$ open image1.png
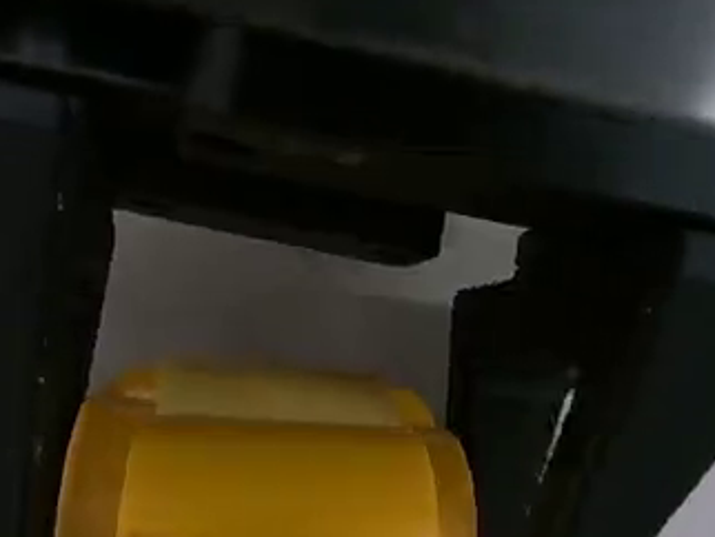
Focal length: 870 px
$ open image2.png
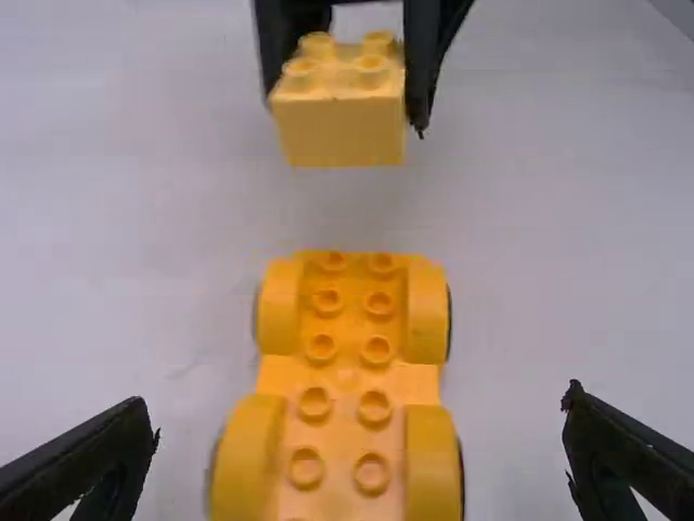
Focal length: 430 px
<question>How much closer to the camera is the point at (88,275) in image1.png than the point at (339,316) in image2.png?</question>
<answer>3 cm</answer>
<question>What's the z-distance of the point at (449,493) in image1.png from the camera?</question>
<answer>9 cm</answer>
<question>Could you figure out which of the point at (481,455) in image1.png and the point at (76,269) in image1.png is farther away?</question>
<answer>the point at (481,455) in image1.png</answer>
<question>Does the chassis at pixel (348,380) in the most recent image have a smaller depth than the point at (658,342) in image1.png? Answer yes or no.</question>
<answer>no</answer>
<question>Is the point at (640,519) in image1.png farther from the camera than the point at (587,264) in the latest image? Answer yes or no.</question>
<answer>no</answer>
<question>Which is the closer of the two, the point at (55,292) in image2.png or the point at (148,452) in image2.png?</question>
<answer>the point at (148,452) in image2.png</answer>
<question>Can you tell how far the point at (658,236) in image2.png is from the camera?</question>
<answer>18 cm</answer>
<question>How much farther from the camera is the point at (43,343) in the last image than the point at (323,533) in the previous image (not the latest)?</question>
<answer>7 cm</answer>
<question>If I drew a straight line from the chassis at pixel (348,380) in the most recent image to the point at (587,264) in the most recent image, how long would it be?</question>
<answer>12 cm</answer>
